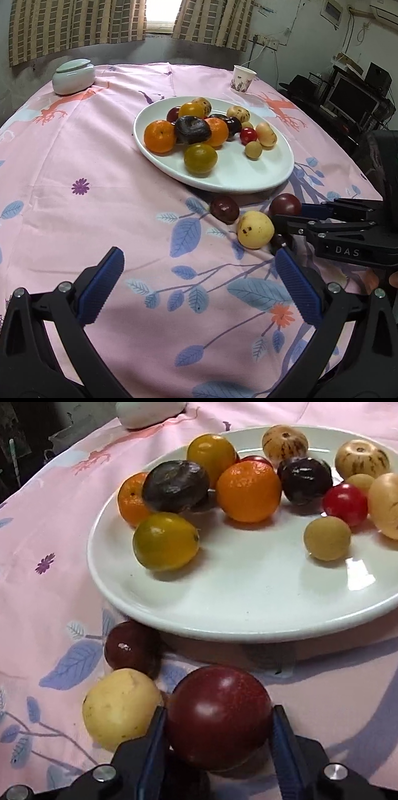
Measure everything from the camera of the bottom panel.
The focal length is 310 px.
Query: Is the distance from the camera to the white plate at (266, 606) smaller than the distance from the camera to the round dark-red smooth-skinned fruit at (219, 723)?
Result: no
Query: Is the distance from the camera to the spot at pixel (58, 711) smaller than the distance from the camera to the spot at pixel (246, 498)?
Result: yes
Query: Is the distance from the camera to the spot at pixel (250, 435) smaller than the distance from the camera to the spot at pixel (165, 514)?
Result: no
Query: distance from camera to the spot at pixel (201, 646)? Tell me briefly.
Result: 165 mm, roughly.
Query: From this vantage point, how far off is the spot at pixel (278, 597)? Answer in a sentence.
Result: It's roughly 167 mm from the lens.
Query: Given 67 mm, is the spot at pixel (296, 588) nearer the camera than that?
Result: no
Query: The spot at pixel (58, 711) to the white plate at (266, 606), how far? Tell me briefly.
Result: 136 mm or so.
